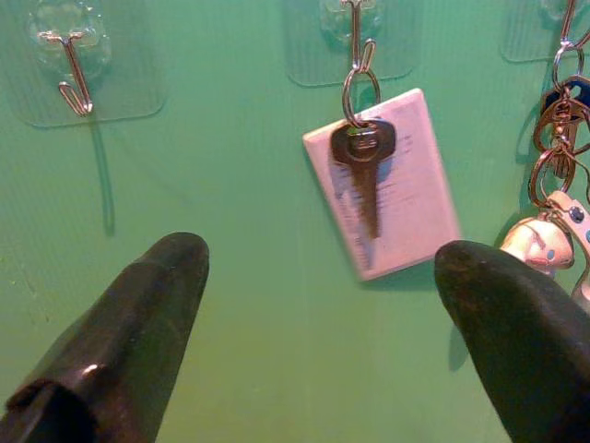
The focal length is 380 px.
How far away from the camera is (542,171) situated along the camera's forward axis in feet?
0.59

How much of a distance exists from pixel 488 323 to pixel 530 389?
1.4 centimetres

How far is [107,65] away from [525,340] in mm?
152

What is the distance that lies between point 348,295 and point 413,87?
0.352ft

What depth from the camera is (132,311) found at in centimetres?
6.3

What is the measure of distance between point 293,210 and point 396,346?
111mm

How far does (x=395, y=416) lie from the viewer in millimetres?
251

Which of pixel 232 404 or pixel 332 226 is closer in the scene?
pixel 332 226

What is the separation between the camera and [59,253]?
0.530ft

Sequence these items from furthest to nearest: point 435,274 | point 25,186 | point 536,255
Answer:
point 536,255
point 25,186
point 435,274

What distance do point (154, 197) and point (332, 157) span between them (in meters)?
0.08

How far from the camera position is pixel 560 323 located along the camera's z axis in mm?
63

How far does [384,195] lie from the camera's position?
0.573 ft

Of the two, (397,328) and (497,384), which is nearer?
(497,384)

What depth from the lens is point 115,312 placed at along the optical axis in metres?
0.06

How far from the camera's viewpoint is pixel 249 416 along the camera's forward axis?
22.6cm

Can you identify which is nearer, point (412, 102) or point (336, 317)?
point (412, 102)

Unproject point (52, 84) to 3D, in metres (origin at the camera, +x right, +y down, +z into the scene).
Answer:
(-0.090, -0.049, 0.136)

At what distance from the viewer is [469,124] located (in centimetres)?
17.2

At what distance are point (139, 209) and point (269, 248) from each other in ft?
0.20

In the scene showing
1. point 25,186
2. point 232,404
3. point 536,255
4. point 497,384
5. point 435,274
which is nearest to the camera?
point 497,384

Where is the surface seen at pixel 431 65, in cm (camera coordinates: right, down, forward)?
(5.6, -6.5, 15.8)

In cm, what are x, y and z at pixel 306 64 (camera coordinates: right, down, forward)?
(0.3, -6.2, 14.8)
